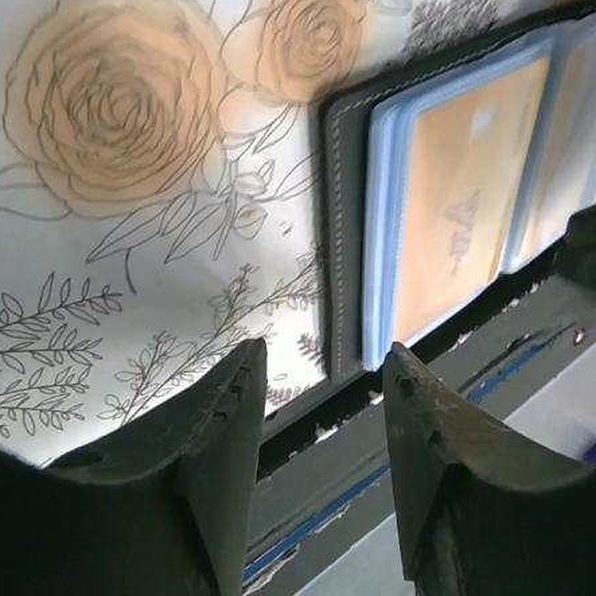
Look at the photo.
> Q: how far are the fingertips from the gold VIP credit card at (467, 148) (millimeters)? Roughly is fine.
68 mm
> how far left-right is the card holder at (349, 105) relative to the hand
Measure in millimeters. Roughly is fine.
6 mm right
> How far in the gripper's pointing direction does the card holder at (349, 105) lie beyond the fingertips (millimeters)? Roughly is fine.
31 mm
